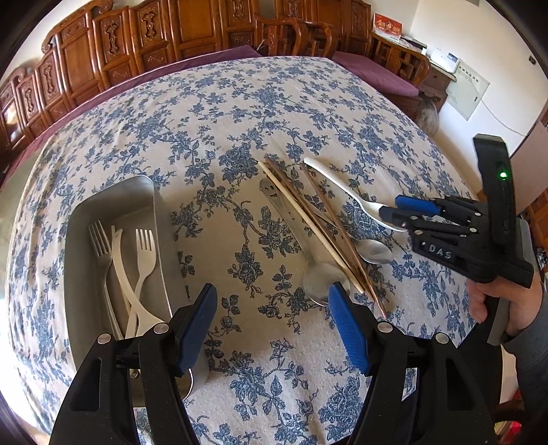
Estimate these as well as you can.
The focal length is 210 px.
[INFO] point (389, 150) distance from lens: 29.9 cm
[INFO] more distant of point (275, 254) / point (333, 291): Point (275, 254)
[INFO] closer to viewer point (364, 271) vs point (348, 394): Point (348, 394)
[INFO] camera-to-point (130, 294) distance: 15.6 cm
